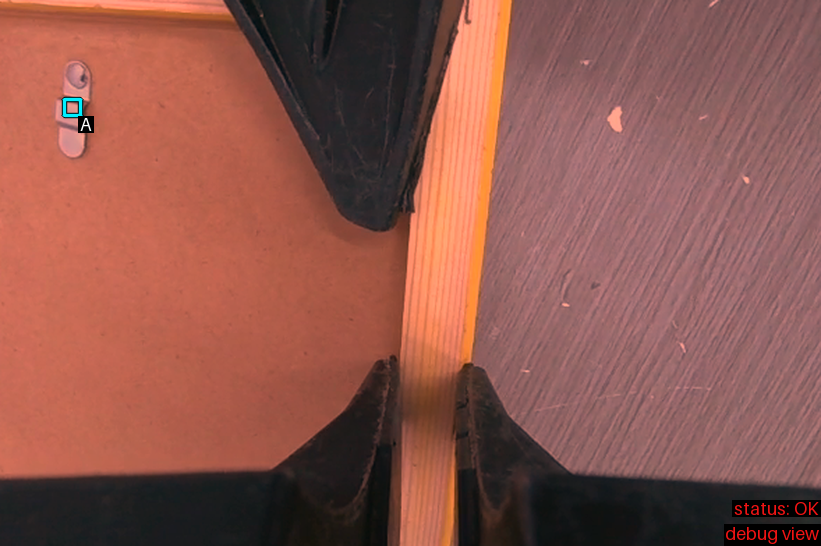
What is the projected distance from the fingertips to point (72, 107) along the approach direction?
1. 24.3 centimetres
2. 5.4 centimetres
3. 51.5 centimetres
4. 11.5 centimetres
2.
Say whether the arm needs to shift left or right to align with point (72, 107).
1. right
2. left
2.
